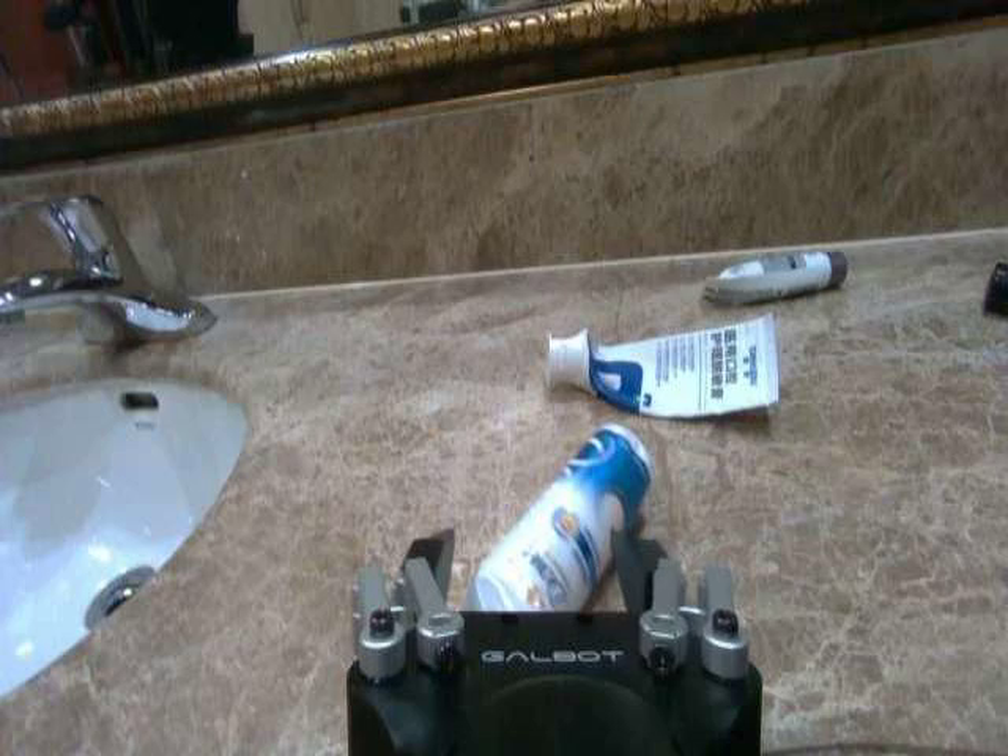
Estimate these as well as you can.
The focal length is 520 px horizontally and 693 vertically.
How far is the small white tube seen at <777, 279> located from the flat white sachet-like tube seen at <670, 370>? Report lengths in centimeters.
roughly 13.0 cm
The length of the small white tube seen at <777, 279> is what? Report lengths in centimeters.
It's about 10.8 cm long.
